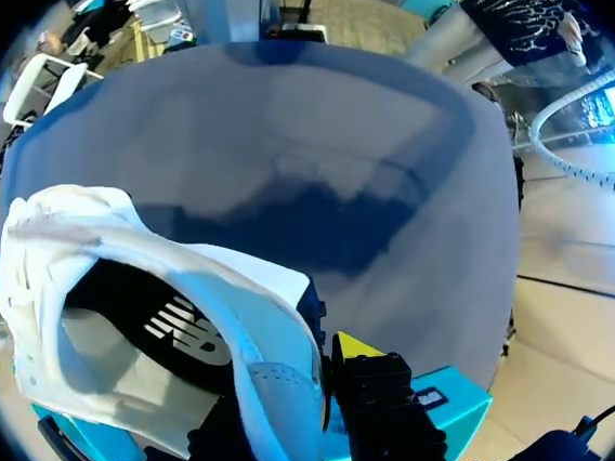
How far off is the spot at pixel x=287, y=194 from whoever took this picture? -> 31.2 cm.
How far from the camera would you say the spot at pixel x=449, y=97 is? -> 36.1 cm.
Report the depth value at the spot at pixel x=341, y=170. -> 32.3 cm.
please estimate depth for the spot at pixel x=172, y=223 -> 28.8 cm.
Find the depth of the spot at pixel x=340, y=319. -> 32.1 cm.
